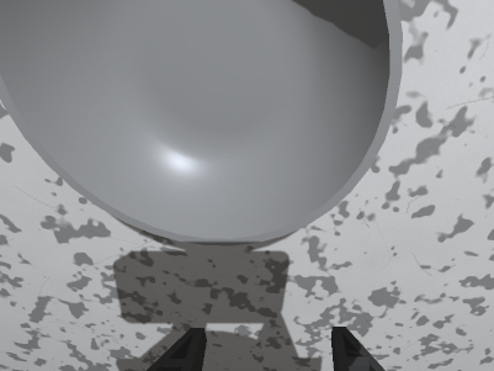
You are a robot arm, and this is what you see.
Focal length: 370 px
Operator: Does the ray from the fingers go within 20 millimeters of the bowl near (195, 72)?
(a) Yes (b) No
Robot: (b) No
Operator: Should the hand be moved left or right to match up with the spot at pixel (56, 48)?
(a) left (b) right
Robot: (a) left
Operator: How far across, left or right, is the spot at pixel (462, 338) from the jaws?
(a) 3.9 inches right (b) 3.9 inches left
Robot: (a) 3.9 inches right
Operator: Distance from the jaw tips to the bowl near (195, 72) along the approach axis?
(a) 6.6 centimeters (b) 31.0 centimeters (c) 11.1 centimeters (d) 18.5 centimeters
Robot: (a) 6.6 centimeters
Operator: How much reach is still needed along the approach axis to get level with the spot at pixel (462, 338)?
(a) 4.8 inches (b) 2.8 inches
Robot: (b) 2.8 inches
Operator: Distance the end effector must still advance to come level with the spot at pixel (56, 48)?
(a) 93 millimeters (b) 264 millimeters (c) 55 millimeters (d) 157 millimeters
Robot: (c) 55 millimeters
